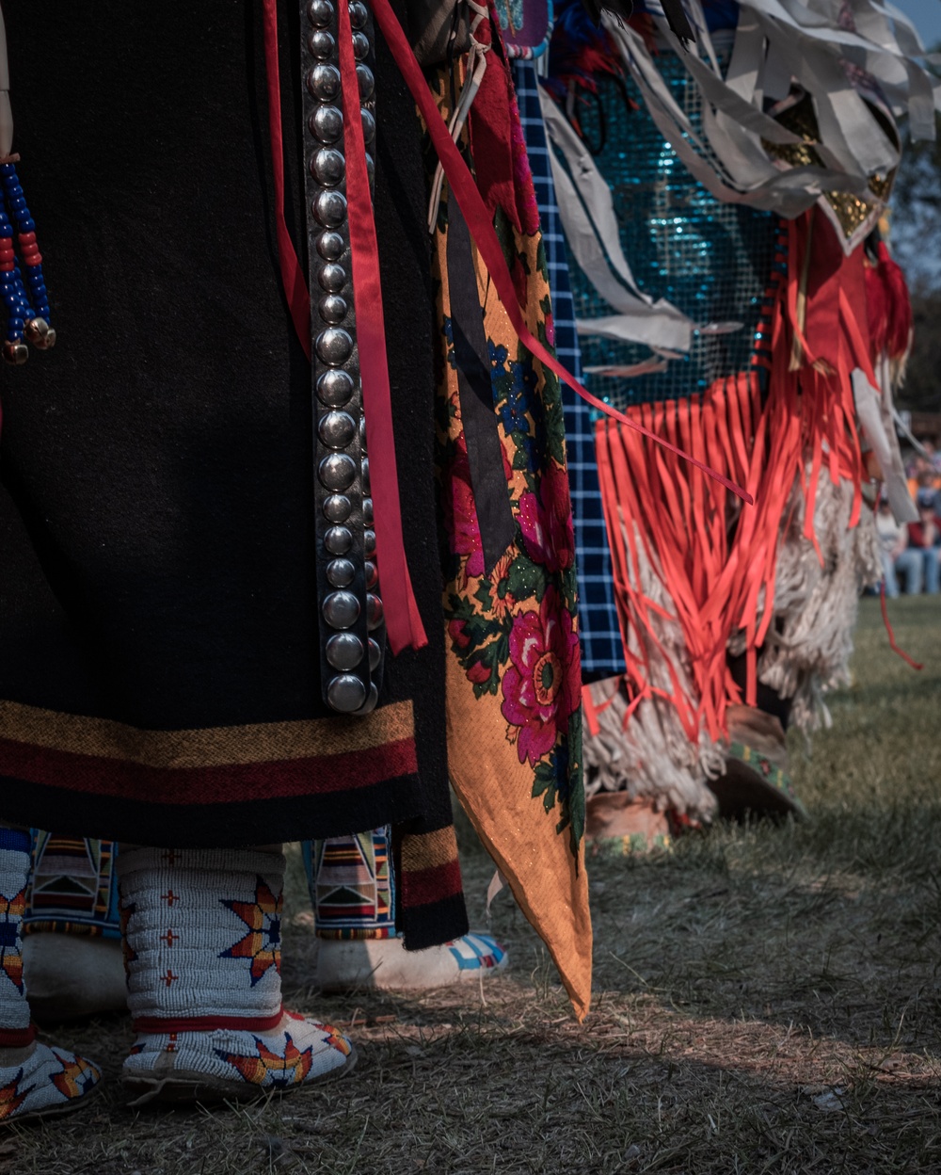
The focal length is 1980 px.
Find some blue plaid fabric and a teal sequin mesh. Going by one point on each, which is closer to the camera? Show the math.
Blue plaid fabric: pixel (578, 411), depth ≈ 238.4 cm
Teal sequin mesh: pixel (673, 247), depth ≈ 289.3 cm
Comparison: 238.4 < 289.3
Closer: blue plaid fabric
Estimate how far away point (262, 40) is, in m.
1.957
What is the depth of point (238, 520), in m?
1.962
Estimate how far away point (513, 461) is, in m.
2.122
